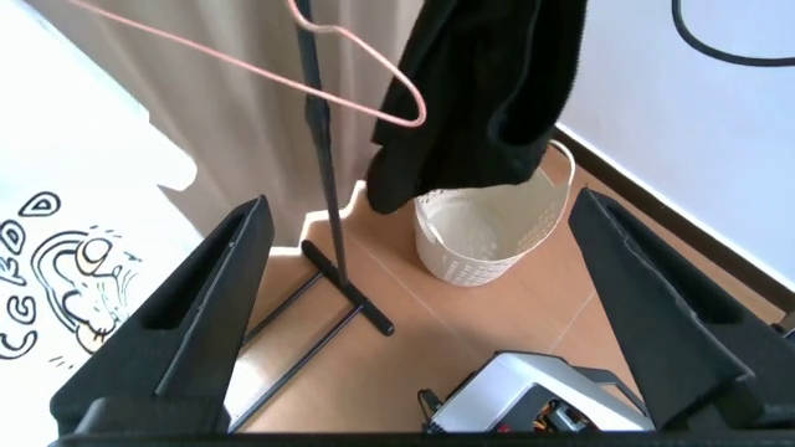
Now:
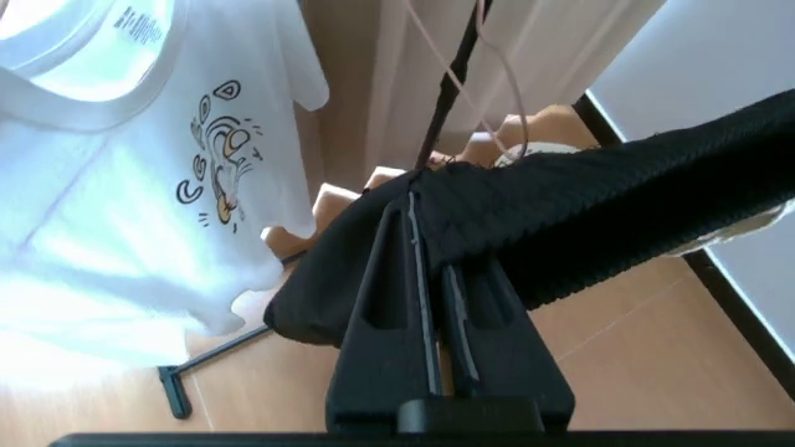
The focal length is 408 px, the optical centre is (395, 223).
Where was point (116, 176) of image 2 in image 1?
out of view
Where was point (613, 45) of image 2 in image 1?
hidden
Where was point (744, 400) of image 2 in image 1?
hidden
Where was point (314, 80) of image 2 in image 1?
[167, 159]
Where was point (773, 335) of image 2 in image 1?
[738, 251]
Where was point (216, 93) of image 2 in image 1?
[25, 213]
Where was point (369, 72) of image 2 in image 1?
[246, 129]
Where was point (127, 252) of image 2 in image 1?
out of view
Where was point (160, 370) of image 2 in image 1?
out of view
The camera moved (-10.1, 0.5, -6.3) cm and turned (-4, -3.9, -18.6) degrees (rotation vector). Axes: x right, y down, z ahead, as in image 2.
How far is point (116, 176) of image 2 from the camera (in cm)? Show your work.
In image 1: out of view, so can't triangulate
Depth by eye ≈ 35.0 cm
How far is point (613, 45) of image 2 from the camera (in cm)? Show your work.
In image 1: hidden, so can't triangulate
Depth by eye ≈ 132.9 cm
